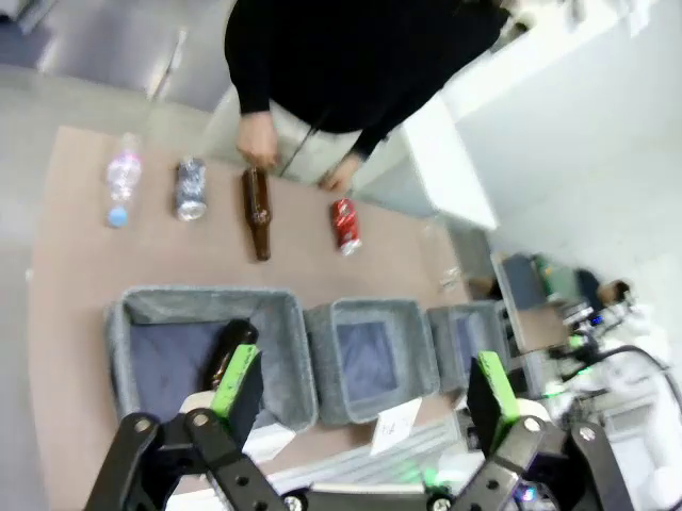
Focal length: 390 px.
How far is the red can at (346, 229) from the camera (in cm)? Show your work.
Actual size ≈ 13.5 cm
Endpoints: (341, 199), (350, 253)
Size in pixels = sqrt((350 - 341)^2 + (253 - 199)^2) = 55 px
Distance = focal length * actual size / size in pixels = 390 * 13.5 / 55 = 95.7 cm
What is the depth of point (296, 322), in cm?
60.0
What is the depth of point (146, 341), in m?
0.517
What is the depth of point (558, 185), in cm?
302.6
